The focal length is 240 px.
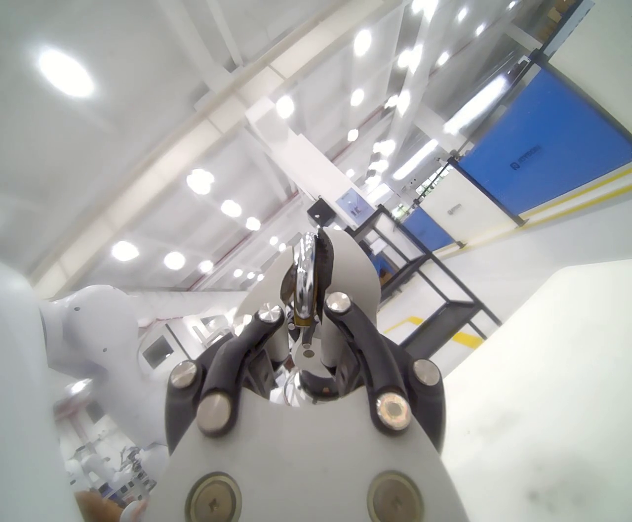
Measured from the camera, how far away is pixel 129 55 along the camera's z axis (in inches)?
82.91

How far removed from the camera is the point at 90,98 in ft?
7.02

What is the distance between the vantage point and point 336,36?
9.118 feet

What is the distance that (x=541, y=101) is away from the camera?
1.58 m

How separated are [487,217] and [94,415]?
284.06 inches

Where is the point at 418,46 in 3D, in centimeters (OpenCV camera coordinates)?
(171.8, -332.3, 371.2)

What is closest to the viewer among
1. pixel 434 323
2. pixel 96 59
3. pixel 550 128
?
pixel 434 323

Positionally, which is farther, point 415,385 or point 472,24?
point 472,24

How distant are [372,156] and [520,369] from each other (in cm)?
618.2

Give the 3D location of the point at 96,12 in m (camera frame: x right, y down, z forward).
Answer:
(-1.827, -1.977, 1.705)

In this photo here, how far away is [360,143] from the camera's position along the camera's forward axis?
5280 millimetres

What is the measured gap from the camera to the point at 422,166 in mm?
5496

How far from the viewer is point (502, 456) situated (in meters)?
0.29

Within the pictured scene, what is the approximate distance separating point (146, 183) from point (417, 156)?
5.45 m

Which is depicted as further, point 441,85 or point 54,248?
point 441,85

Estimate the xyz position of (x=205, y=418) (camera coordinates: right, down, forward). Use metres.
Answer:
(-0.027, 0.042, 0.057)

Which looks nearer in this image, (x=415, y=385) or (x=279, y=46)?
(x=415, y=385)

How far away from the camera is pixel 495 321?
119.3cm

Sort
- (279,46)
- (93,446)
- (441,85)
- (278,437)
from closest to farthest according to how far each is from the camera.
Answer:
(278,437)
(279,46)
(93,446)
(441,85)

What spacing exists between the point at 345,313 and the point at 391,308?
12.349 ft

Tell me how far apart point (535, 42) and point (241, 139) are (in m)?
5.61

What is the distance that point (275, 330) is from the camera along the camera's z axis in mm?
82

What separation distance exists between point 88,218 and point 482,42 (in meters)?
7.44
